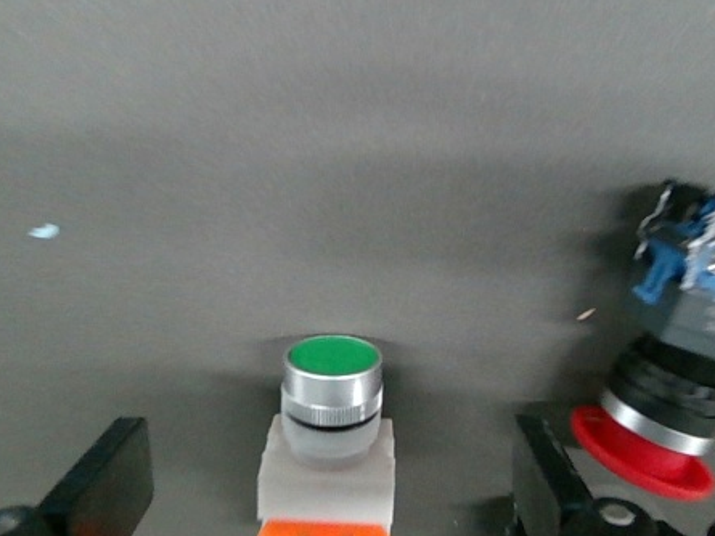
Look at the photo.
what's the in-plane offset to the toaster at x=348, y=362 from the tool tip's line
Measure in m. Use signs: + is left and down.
Not in the image
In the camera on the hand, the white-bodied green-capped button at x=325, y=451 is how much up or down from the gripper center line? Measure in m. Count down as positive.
-0.003
